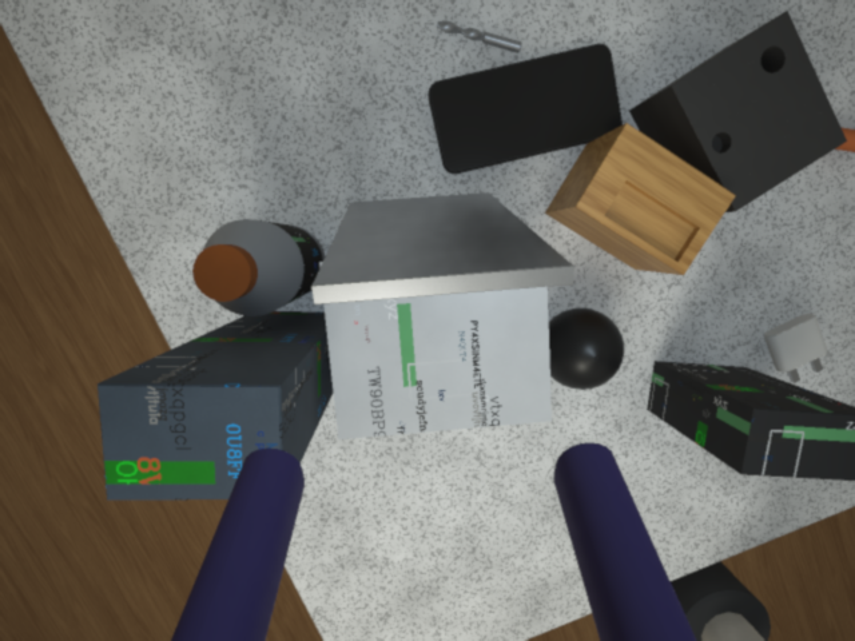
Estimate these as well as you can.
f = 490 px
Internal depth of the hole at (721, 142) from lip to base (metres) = 0.01
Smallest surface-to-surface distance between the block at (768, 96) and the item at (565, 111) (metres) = 0.01
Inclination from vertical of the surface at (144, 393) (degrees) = 89
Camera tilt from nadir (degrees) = 9
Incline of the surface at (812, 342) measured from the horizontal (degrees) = 0
